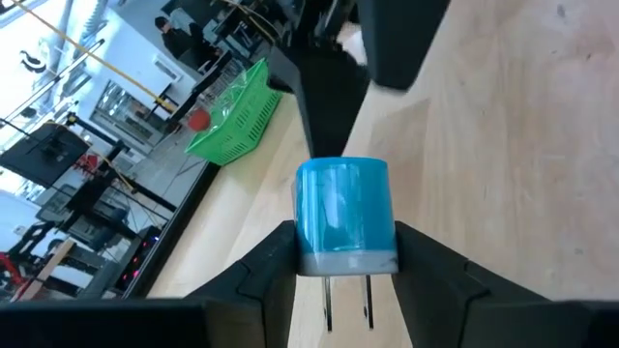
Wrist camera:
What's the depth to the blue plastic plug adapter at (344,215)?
0.086 m

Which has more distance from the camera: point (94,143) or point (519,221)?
point (94,143)

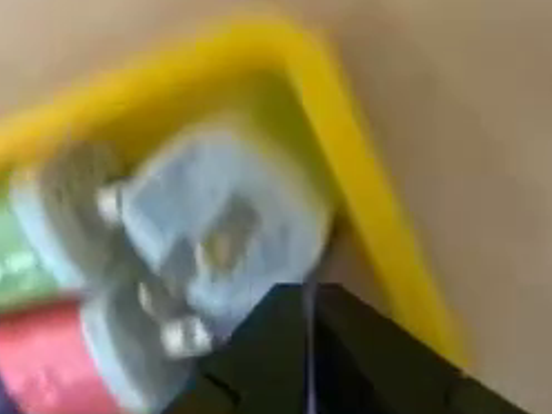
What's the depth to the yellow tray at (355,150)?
0.097 m

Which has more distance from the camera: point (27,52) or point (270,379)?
point (27,52)

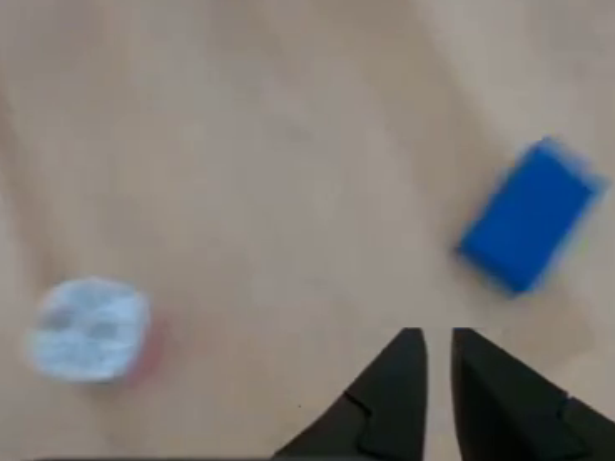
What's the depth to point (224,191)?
0.233 m

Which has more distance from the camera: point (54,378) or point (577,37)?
point (577,37)

